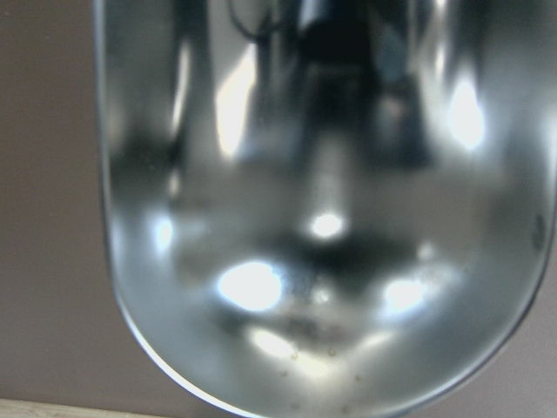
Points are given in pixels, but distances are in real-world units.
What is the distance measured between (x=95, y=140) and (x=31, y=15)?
0.069 metres

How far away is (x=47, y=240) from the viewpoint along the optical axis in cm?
26.9

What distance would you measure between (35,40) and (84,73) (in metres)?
0.029

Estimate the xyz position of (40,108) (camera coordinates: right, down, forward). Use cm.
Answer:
(-13.5, -5.6, 22.7)

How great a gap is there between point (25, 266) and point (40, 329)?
59 millimetres

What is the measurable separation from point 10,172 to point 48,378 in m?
0.187

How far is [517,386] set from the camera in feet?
0.933

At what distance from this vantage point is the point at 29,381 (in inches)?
13.36

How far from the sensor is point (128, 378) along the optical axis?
0.323m

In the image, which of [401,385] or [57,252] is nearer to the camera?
[401,385]

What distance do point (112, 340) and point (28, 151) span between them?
15.1 centimetres

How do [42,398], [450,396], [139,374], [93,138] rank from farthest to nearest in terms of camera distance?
[42,398]
[139,374]
[450,396]
[93,138]

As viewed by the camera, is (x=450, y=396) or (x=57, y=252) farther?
(x=450, y=396)

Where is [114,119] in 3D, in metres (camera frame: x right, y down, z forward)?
(-0.079, -0.042, 0.191)

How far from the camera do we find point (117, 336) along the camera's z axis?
0.993 feet

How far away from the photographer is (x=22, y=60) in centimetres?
21.6

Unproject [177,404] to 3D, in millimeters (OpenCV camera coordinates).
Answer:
(-85, 163, 332)

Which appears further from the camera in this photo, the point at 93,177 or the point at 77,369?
the point at 77,369

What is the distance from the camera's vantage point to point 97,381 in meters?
0.329

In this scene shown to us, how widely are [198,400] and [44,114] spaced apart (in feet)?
0.787

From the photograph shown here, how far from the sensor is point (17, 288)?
292mm

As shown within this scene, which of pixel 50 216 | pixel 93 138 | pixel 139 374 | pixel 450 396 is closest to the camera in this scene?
pixel 93 138

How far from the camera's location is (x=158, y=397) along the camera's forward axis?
33.0 cm
